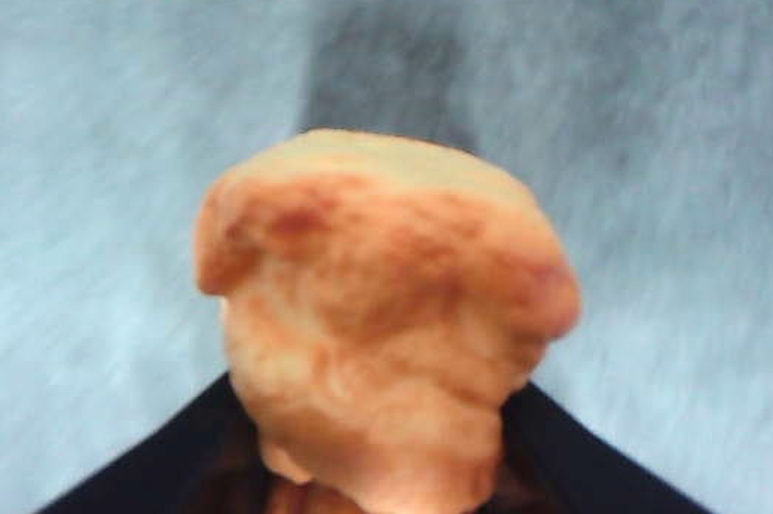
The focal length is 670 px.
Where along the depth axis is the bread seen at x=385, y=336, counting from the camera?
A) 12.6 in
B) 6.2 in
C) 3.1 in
C
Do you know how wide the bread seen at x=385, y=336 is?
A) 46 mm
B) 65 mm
A
